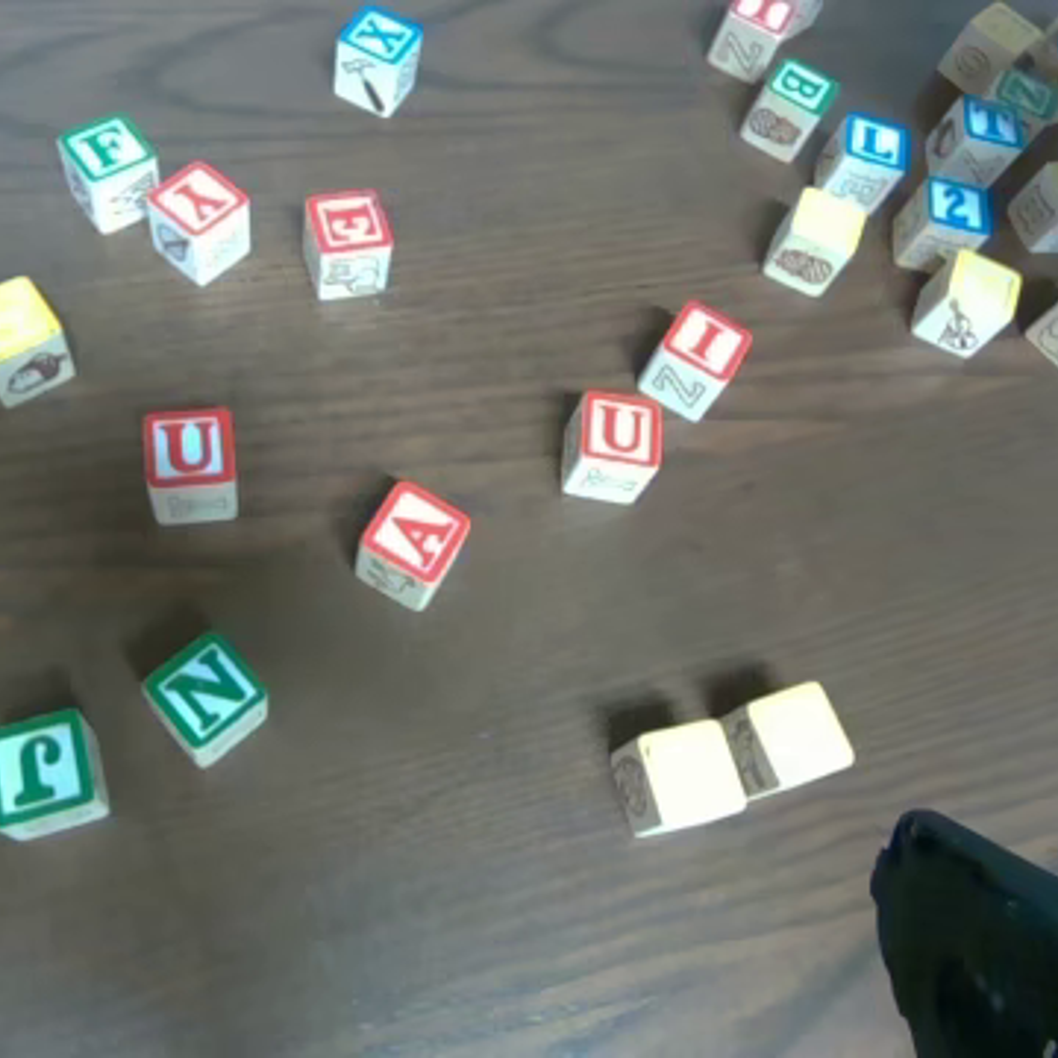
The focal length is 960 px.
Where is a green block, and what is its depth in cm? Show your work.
Location: (207, 695)
Edge pixels: (174, 655), (240, 739)
Apparent size = √((240 - 174)² + (739 - 655)²) = 107 px
Real size ≈ 3.3 cm
Distance from the camera = focal length × real size / apparent size = 960 × 3.3 / 107 = 29.6 cm
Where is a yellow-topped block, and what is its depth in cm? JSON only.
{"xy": [4, 318], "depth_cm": 34.6}
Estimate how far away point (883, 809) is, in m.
0.344
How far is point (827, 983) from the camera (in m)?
0.318
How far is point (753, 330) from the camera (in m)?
0.428
